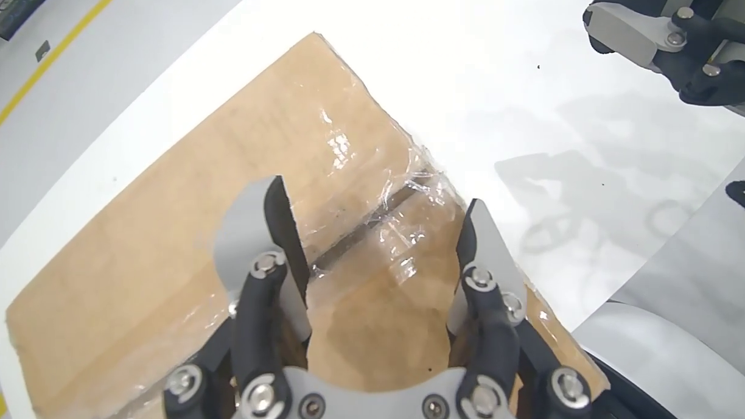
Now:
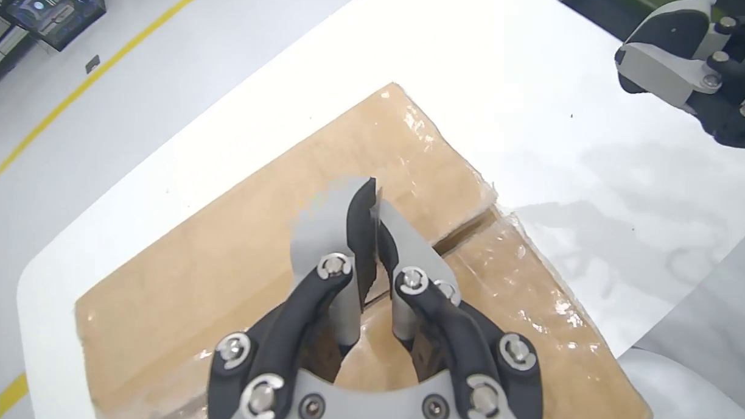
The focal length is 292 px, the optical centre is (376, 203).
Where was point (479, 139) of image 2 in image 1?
[442, 98]
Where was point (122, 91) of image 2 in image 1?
[76, 76]
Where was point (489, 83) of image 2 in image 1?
[451, 35]
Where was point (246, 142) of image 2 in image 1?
[194, 118]
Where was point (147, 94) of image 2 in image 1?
[102, 78]
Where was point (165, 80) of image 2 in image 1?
[120, 60]
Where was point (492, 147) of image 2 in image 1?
[455, 106]
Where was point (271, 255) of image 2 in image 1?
[195, 239]
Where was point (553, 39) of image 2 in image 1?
out of view
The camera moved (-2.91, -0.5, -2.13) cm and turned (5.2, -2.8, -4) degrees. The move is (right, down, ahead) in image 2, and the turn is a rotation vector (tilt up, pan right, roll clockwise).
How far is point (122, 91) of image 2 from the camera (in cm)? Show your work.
In image 1: (76, 76)
Lens distortion: too large to triangulate
Depth ≈ 157.3 cm
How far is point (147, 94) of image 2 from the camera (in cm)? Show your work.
In image 1: (102, 78)
Lens distortion: too large to triangulate
Depth ≈ 151.2 cm
